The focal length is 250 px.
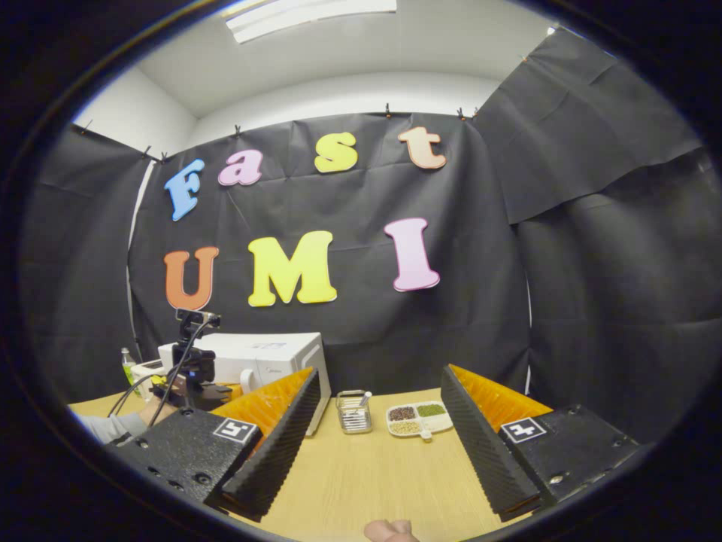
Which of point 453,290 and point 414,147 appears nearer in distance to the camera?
point 453,290

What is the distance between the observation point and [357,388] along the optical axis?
29.84 inches

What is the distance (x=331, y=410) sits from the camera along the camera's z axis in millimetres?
591

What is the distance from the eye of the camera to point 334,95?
1.084 meters

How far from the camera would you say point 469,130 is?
0.906 meters

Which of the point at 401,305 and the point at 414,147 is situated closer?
the point at 401,305

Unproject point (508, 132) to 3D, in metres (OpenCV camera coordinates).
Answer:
(0.594, -0.661, 0.694)

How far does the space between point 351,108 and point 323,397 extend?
1.489 metres

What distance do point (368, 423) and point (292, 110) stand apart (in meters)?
1.592

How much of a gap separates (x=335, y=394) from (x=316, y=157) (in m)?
1.073

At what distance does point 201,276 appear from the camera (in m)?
0.856

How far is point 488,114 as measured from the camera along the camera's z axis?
78.6 centimetres

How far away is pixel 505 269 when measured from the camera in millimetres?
769

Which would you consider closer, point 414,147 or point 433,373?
point 433,373

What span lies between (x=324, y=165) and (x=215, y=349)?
862 mm

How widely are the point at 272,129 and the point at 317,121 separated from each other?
234mm

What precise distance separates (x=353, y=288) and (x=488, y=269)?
0.496 meters

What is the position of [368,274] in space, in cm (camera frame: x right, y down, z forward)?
(2.5, 1.3, 83.6)

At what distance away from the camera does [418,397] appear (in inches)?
24.23

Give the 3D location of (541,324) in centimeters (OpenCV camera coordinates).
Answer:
(62.8, 21.1, 64.7)

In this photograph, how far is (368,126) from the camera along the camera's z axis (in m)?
0.952
